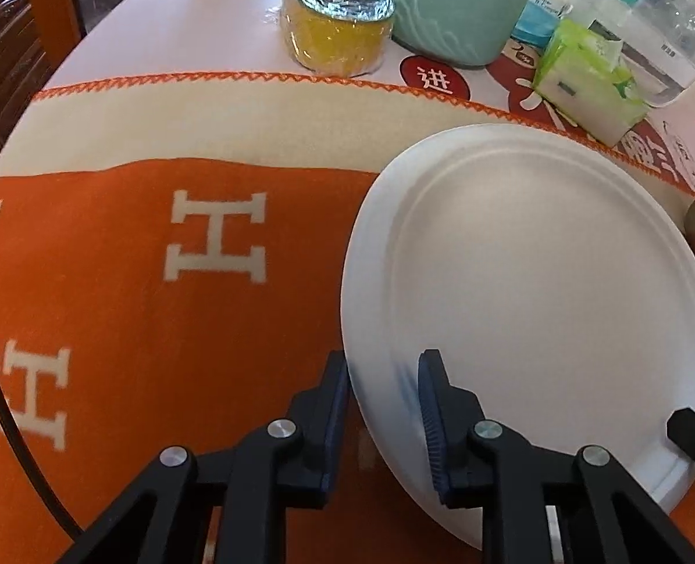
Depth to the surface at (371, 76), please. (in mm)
I'd say 206 millimeters.
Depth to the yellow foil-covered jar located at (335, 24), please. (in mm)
I'd say 167 millimeters.
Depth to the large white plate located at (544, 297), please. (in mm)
I'd say 147 millimeters.
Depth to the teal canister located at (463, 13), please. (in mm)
I'd say 189 millimeters.
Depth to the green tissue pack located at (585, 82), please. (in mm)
I'd say 216 millimeters.
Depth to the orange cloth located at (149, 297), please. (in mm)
I'd say 130 millimeters.
